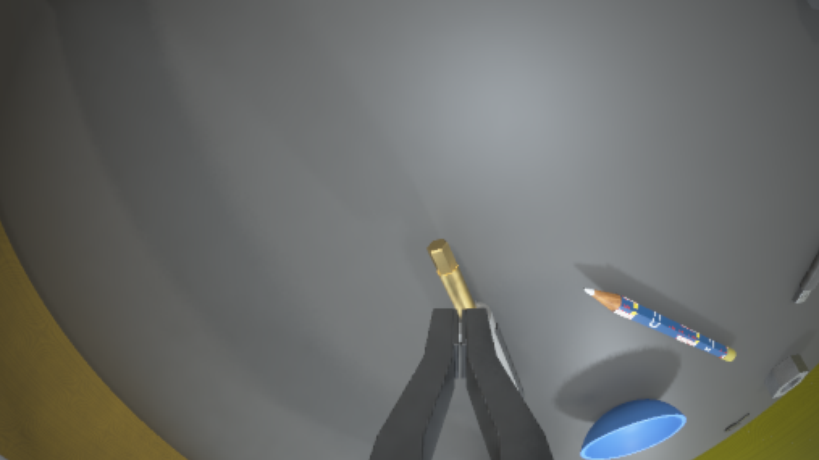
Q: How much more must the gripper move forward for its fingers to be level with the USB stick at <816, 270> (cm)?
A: 1.0 centimetres
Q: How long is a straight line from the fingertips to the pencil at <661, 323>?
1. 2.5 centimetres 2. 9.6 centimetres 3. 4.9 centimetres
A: 2
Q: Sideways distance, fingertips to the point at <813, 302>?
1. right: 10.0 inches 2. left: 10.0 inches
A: 1
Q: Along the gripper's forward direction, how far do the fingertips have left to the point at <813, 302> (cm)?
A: 1.6 centimetres
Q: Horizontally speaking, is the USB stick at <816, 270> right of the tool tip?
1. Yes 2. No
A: 1
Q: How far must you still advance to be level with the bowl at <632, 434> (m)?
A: 0.007 metres
